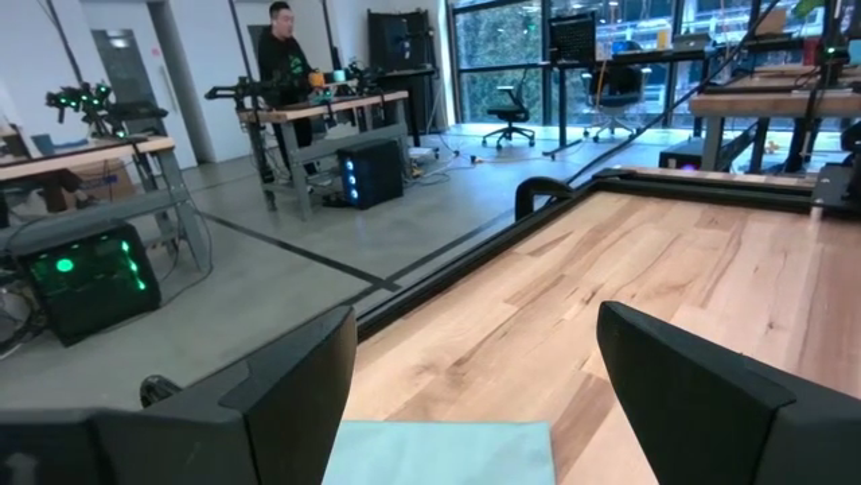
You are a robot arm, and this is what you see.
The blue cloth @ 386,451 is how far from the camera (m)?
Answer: 0.300 m
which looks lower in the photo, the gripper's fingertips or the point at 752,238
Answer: the gripper's fingertips
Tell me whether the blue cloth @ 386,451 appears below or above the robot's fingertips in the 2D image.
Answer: below
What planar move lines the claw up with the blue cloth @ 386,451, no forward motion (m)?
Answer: 0.044 m left; 0.180 m down
